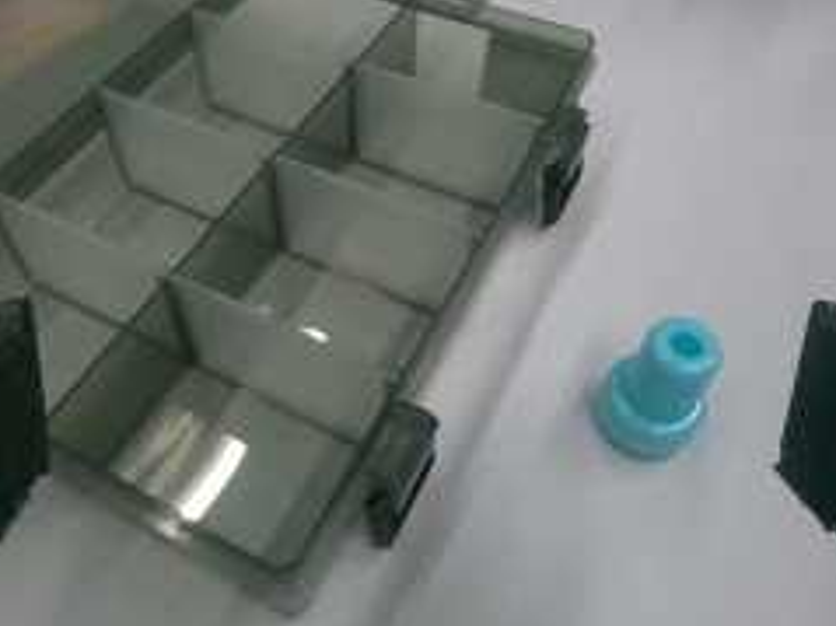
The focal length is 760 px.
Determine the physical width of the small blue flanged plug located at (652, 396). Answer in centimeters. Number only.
2.5
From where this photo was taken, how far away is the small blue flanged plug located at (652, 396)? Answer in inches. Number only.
7.3
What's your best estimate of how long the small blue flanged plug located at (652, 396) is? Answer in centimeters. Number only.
3.8
